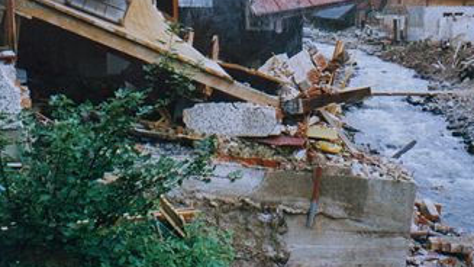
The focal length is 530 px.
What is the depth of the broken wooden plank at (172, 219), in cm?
501.8
